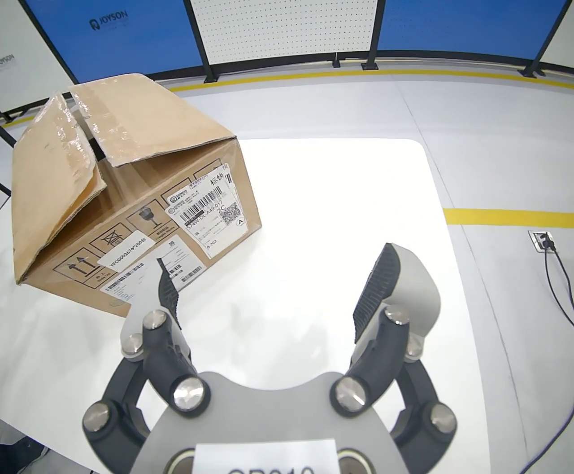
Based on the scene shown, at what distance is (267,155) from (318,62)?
2.14 metres

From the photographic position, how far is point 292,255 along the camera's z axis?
335mm

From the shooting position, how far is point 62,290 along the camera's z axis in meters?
0.21

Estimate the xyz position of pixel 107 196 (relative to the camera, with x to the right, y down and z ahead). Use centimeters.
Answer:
(-17.0, -4.0, 21.0)

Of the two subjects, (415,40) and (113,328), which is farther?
(415,40)

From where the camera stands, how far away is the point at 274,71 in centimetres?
200.7

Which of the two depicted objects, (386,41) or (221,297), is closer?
(221,297)

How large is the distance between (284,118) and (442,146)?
1.08 metres

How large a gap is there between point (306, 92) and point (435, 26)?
122.9 centimetres

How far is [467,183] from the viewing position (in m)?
1.15

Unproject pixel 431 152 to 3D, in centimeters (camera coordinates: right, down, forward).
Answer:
(93.1, -51.6, 129.3)

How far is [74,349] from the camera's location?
0.30 metres

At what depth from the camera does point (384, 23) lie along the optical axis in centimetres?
163.9

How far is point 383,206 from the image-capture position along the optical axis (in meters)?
0.36

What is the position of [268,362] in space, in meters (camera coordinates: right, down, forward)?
(-0.014, 0.154, 0.267)

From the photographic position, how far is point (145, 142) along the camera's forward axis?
0.681 ft

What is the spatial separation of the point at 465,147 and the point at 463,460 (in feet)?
5.50

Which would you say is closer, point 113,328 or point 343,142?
point 113,328

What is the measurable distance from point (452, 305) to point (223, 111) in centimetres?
193.9

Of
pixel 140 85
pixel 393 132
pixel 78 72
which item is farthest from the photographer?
pixel 78 72

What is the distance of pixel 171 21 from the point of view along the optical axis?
1.66m

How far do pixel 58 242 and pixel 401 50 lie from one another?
8.682 ft

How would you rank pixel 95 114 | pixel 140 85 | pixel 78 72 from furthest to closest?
pixel 78 72 > pixel 140 85 > pixel 95 114
